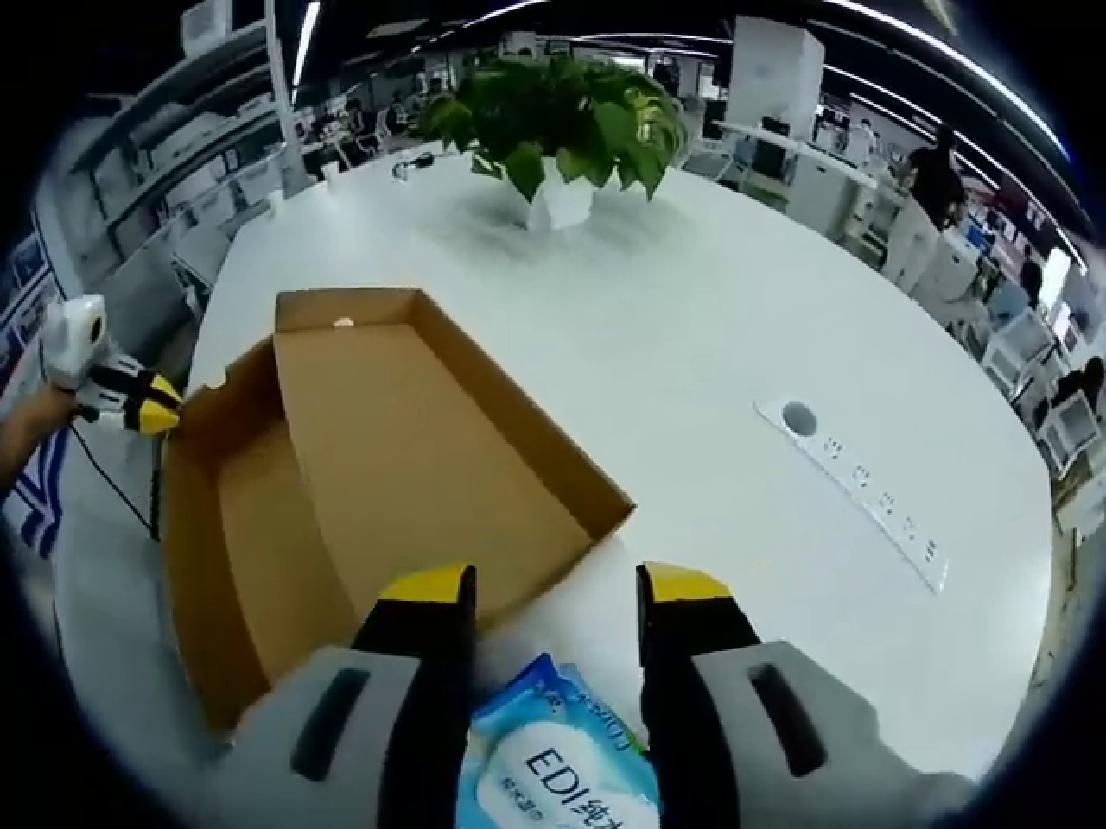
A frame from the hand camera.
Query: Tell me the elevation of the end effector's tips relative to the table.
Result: Approximately 10.9 cm.
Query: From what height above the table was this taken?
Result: Approximately 24.4 cm.
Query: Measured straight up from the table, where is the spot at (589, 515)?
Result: Approximately 1.9 cm.
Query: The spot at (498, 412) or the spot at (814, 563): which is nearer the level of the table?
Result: The spot at (814, 563).
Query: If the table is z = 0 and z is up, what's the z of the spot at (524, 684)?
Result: Approximately 3.9 cm.
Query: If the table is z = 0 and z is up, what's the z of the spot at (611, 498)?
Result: Approximately 3.8 cm.
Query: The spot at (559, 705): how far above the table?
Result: Approximately 3.4 cm.
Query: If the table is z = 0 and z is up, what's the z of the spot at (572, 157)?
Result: Approximately 13.8 cm.
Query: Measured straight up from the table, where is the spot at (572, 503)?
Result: Approximately 1.6 cm.
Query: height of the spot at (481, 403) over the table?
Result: Approximately 1.7 cm.
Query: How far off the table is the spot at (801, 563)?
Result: Approximately 0.0 cm.
